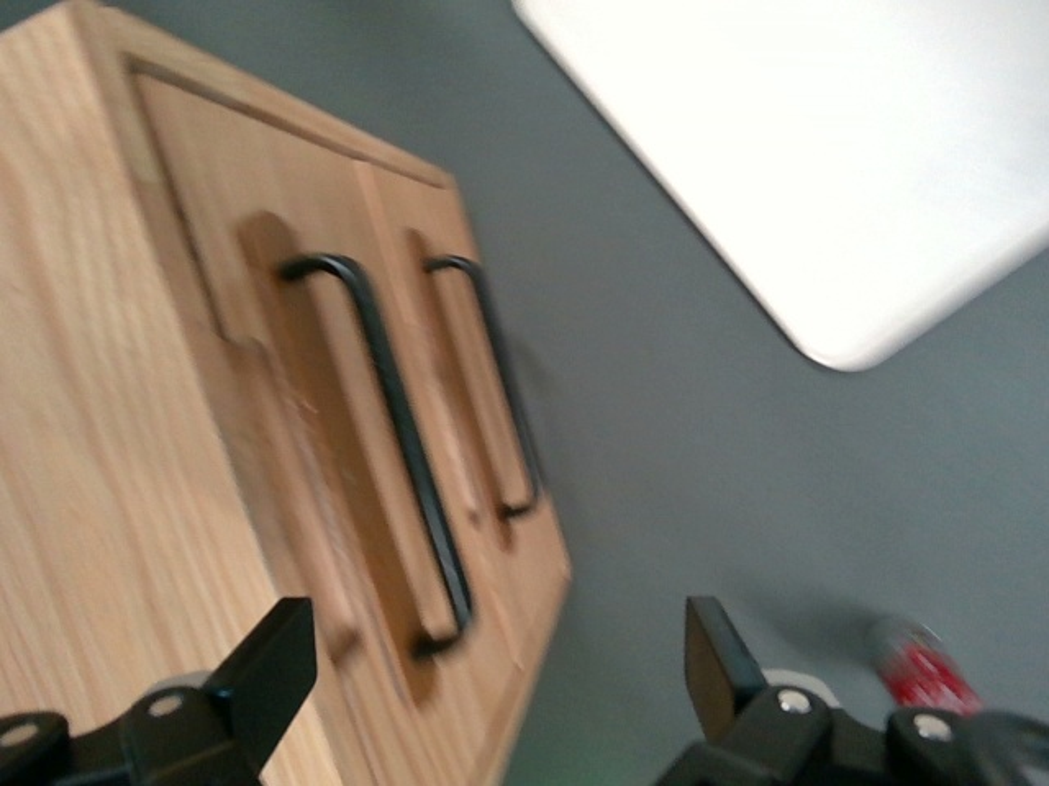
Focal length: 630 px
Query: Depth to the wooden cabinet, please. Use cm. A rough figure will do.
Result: About 20cm.
